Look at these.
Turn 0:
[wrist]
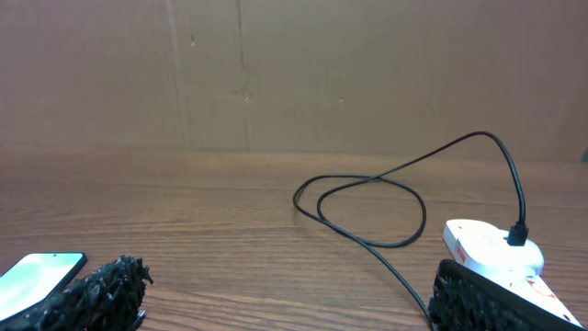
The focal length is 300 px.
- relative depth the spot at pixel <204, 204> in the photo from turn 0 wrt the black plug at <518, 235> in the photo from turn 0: 186 millimetres
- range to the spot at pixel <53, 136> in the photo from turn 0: 701 millimetres
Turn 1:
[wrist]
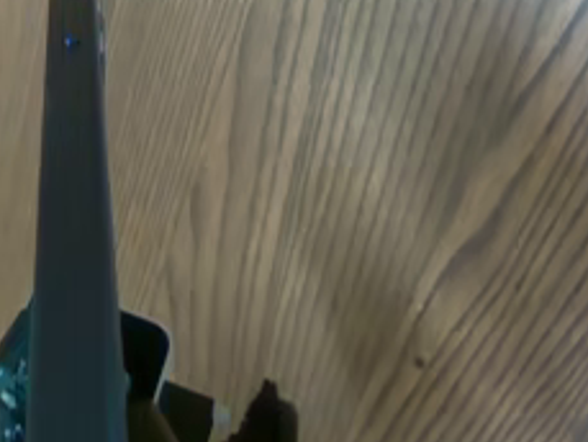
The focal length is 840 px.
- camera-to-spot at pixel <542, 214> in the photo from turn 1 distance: 326 millimetres
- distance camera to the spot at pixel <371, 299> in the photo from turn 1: 375 millimetres
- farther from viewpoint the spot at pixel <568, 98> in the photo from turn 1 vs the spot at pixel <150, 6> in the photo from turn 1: The spot at pixel <150, 6> in the photo from turn 1
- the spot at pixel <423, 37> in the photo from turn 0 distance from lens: 520 millimetres
